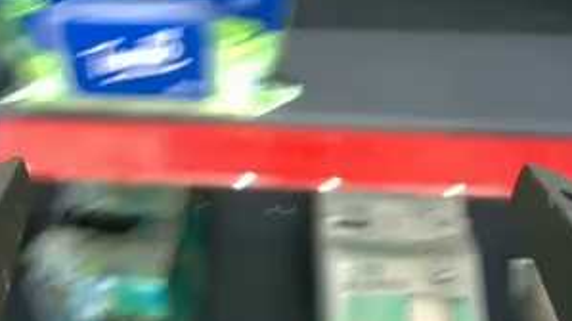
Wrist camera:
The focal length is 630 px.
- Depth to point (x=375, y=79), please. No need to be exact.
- 48 cm.
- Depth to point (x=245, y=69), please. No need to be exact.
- 42 cm.
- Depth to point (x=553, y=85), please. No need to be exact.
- 47 cm.
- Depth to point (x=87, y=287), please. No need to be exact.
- 64 cm.
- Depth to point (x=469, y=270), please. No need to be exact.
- 77 cm.
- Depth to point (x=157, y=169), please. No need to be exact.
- 45 cm.
